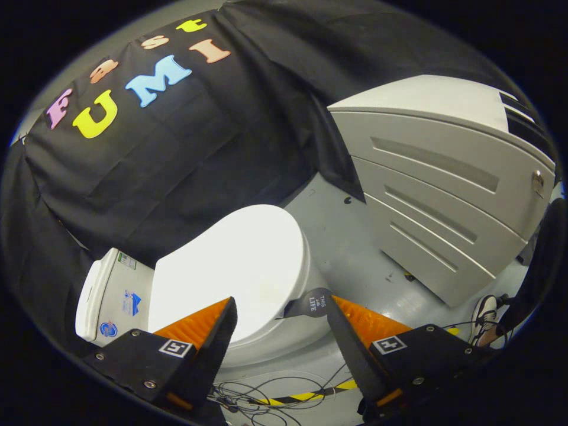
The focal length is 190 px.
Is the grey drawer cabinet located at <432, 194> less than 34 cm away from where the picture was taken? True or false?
True.
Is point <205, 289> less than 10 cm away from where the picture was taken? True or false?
False.
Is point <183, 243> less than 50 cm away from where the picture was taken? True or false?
False.
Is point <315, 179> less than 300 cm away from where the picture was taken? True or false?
True.
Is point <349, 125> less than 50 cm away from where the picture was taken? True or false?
True.
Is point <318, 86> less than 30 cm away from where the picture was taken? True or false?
False.
